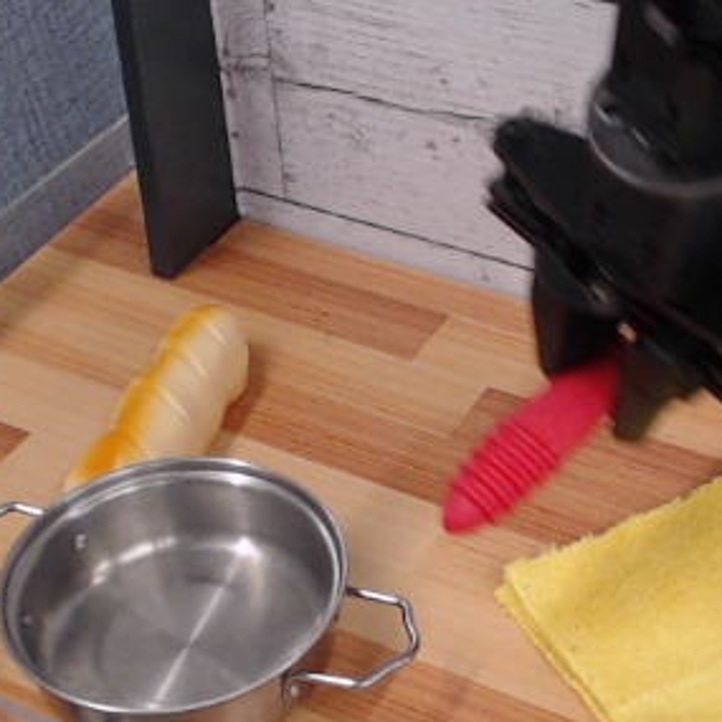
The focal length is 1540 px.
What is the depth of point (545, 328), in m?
0.41
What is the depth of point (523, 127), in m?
0.39
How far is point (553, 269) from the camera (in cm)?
38.8
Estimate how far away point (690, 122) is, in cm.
31.3
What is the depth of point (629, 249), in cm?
36.1
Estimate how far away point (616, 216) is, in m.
0.36
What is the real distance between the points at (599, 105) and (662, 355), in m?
0.07
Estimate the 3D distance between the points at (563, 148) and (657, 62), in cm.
7.6
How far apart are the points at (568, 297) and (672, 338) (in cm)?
3.1
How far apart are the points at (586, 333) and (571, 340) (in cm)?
0.7
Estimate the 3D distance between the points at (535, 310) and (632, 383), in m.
0.04
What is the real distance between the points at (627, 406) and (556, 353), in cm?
2.6
